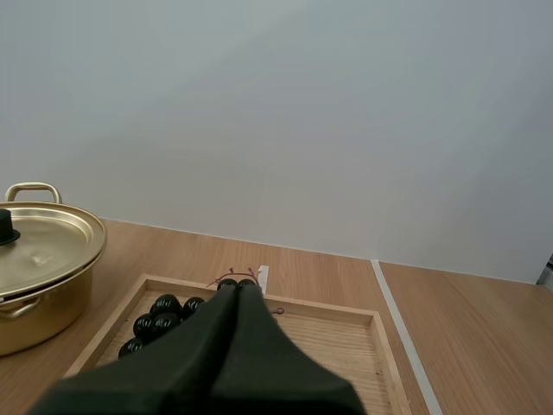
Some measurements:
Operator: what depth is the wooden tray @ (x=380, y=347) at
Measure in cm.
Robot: 32cm
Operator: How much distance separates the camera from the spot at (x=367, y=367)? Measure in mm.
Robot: 309mm
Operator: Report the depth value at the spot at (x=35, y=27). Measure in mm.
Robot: 398mm
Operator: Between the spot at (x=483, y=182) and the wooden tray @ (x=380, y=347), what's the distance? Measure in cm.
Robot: 28cm
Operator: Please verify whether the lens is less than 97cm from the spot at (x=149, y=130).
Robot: yes
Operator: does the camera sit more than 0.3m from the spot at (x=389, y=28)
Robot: yes
